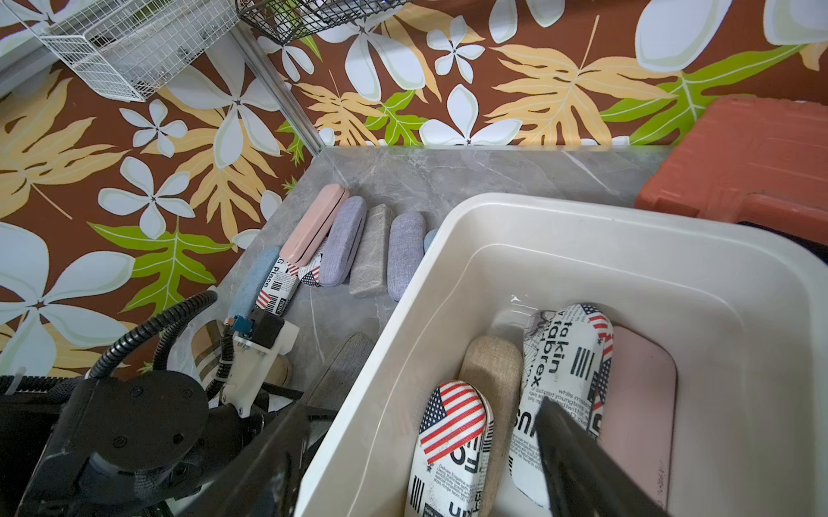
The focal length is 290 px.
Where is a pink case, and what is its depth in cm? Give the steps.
Pixel: (303, 243)
Edge pixels: (290, 262), (341, 185)
Apparent span = sqrt((341 - 290)^2 + (262 - 185)^2) = 92 px
Real span: about 15.9 cm
Depth = focal length * real span / apparent span = 290 * 15.9 / 92 = 50.1 cm
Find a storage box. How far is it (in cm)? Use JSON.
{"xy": [717, 289], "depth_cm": 19.9}
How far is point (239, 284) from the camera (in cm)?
62.4
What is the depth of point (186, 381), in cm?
20.3
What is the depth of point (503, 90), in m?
0.497
